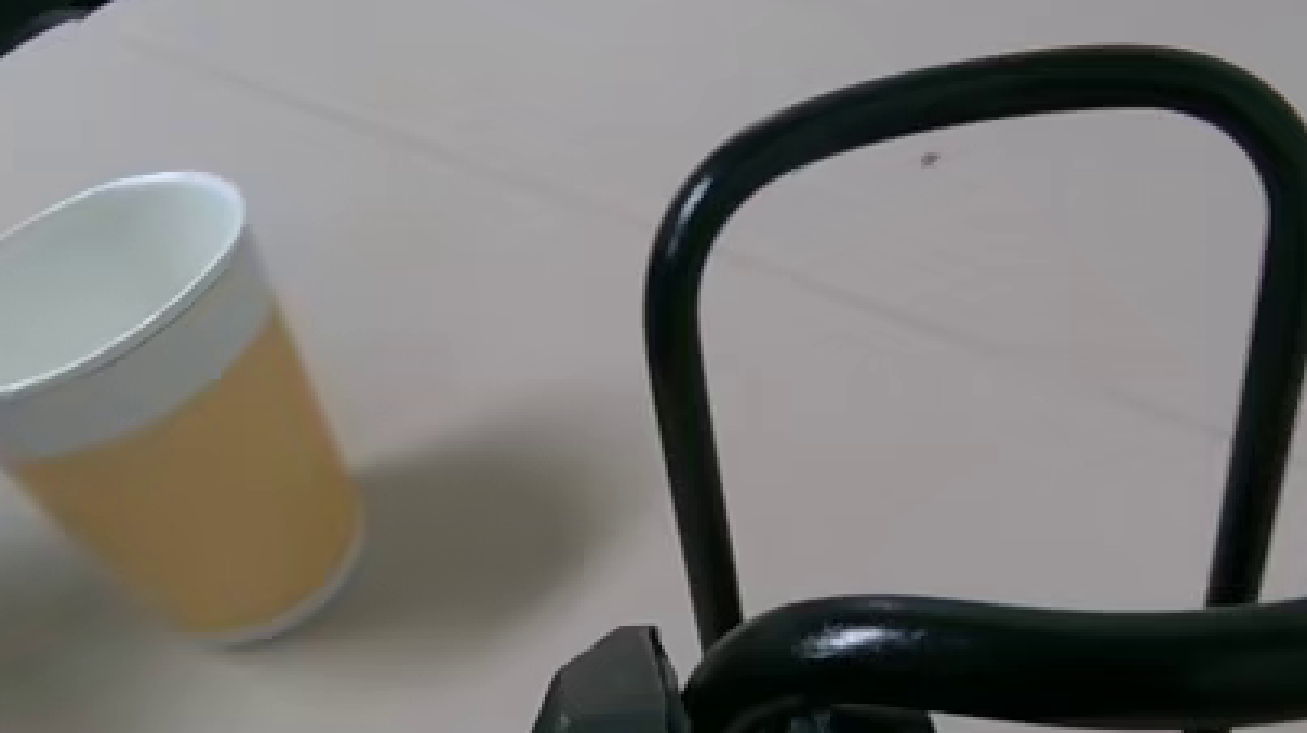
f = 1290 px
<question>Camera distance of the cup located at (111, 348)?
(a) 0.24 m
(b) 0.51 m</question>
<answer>(a) 0.24 m</answer>
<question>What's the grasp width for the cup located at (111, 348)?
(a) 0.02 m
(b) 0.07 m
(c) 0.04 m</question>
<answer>(b) 0.07 m</answer>
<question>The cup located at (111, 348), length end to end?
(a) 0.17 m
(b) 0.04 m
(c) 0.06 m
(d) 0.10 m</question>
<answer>(d) 0.10 m</answer>
